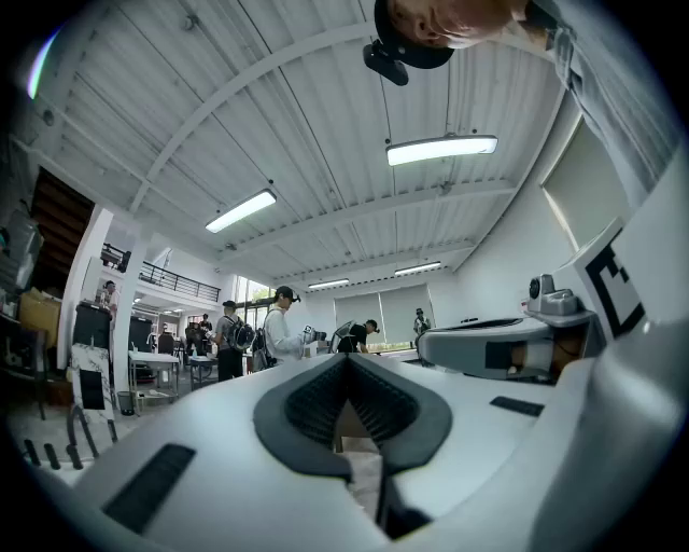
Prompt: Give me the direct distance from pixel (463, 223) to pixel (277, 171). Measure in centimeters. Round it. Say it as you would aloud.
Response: three hundred thirty-eight centimetres

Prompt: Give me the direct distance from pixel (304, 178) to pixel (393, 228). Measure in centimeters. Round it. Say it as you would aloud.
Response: one hundred seventy-nine centimetres

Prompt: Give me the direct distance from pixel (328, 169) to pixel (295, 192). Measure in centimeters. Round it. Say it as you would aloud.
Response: fifty-four centimetres

